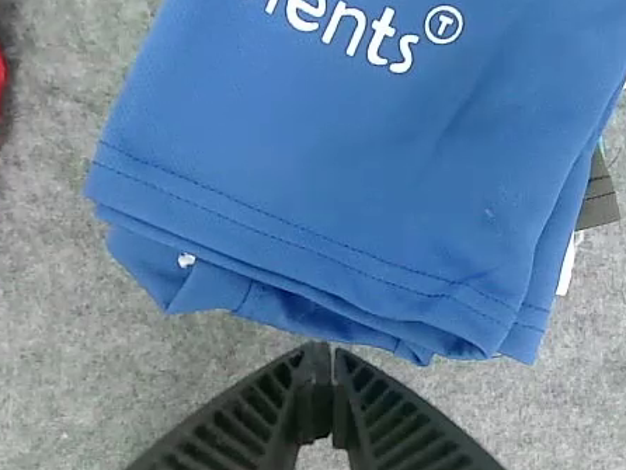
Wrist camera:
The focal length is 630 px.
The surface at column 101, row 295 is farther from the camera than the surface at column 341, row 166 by 0.066 metres.
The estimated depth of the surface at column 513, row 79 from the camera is 0.204 metres.
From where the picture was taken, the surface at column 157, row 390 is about 0.275 metres away.
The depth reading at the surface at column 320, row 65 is 0.207 metres.
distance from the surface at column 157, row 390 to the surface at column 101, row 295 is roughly 0.047 metres
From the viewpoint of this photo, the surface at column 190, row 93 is 0.201 metres away.
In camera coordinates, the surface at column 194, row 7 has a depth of 0.200 metres.
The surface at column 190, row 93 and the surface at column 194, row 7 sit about 0.026 metres from each other.
